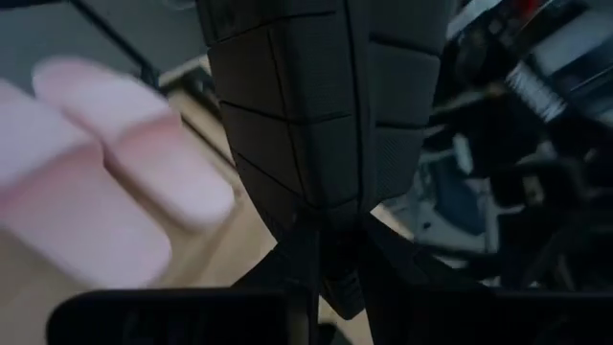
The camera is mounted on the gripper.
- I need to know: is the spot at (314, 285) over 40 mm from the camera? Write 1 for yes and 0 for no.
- 1
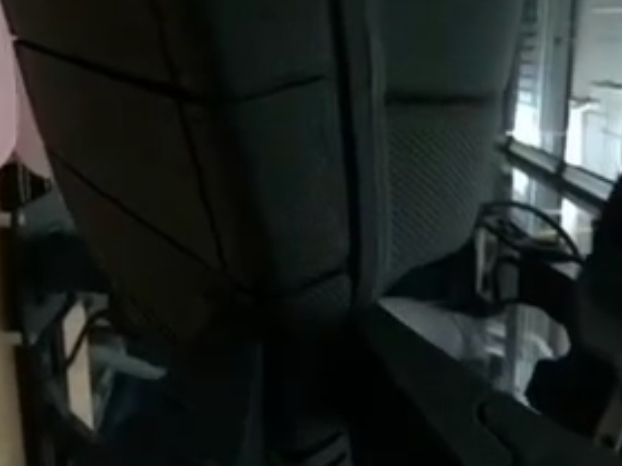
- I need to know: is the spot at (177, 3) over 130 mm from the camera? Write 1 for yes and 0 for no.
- 0
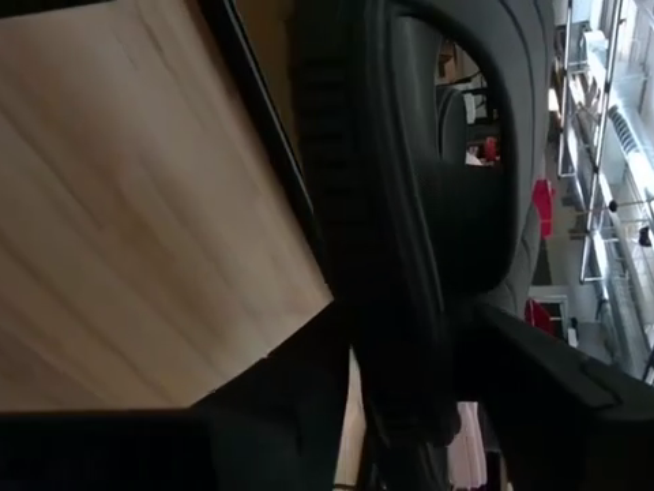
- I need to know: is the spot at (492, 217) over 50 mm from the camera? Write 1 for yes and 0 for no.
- 1
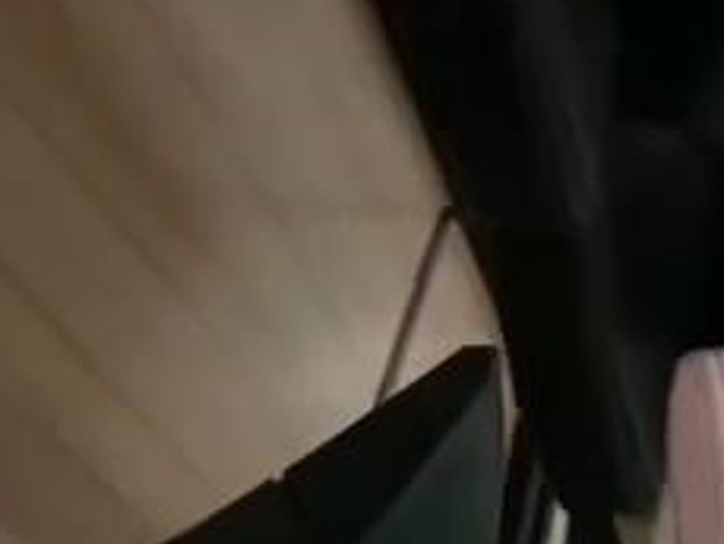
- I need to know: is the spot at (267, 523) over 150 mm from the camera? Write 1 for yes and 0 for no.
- 0
